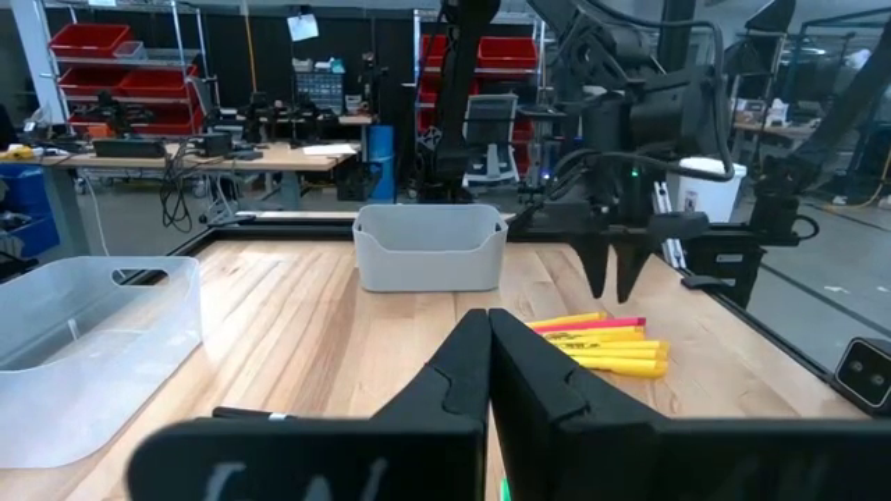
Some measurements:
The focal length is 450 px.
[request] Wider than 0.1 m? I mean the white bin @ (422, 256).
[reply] Yes.
